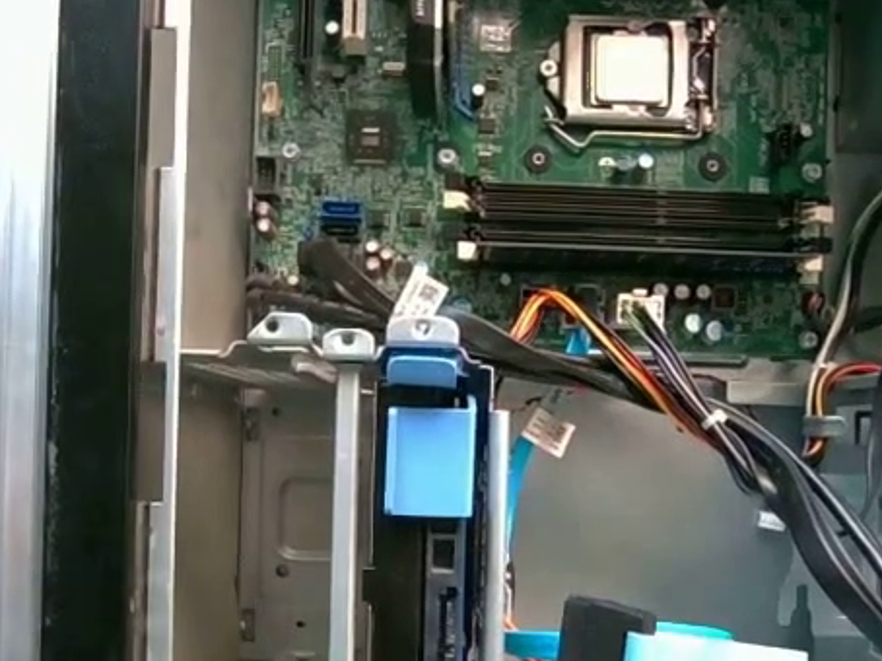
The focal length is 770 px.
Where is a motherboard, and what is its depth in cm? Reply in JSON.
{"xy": [599, 133], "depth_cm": 32.1}
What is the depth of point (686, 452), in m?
0.347
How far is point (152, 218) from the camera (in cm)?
17.2
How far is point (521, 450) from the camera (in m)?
0.287
